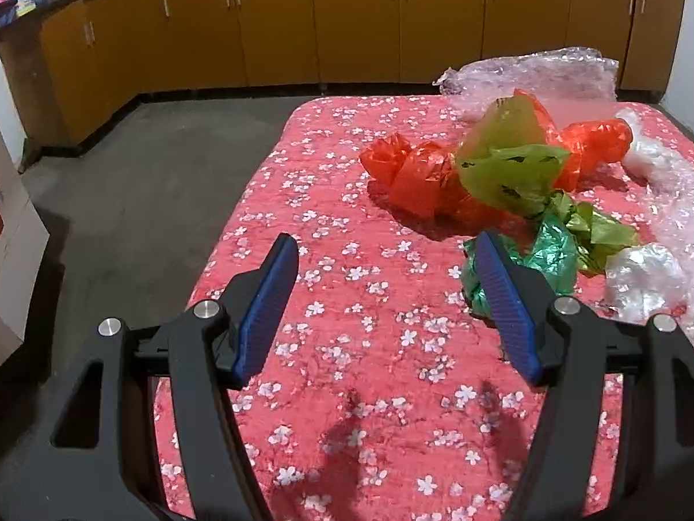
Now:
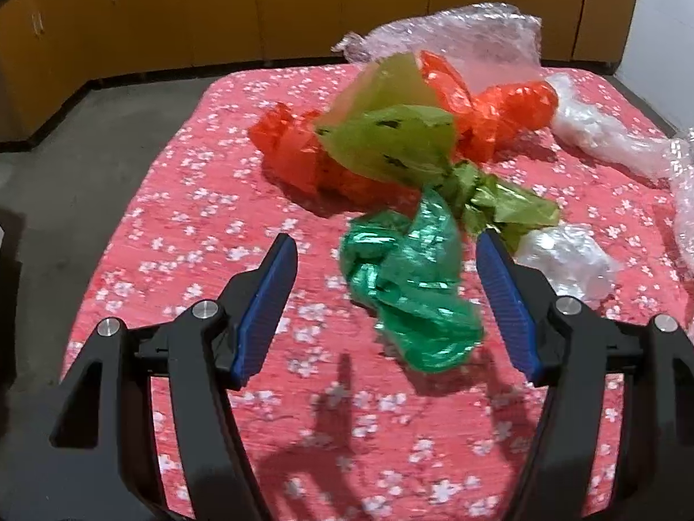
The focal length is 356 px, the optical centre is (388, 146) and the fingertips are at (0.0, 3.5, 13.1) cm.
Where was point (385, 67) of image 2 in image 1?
[506, 108]
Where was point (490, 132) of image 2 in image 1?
[575, 165]
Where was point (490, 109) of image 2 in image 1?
[575, 144]
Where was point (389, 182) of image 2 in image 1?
[501, 209]
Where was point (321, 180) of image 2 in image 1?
[438, 206]
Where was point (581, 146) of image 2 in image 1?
[648, 177]
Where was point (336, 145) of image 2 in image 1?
[469, 176]
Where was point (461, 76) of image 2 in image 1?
[548, 114]
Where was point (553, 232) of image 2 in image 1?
[643, 249]
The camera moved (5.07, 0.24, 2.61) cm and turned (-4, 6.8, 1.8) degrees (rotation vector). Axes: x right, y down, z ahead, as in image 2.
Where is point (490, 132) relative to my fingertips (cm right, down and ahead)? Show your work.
Match in image 1: (575, 165)
Lens distortion: too large to triangulate
Depth by eye ≈ 27.7 cm
Right of the camera ≈ 8.2 cm
Down from the camera ≈ -1.1 cm
From the fingertips = (right, down, depth) - fingertips = (8.2, -1.1, 27.7) - (0.0, 3.5, 13.1) = (8.2, -4.6, 14.6) cm
Between the fingers? no
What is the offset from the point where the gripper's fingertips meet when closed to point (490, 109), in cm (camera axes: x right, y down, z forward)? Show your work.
Match in image 1: (575, 144)
Lens distortion: too large to triangulate
Depth by eye ≈ 28.0 cm
Right of the camera ≈ 8.3 cm
Down from the camera ≈ -3.0 cm
From the fingertips = (right, down, depth) - fingertips = (8.3, -3.0, 28.0) - (0.0, 3.5, 13.1) = (8.3, -6.5, 14.9) cm
Between the fingers? no
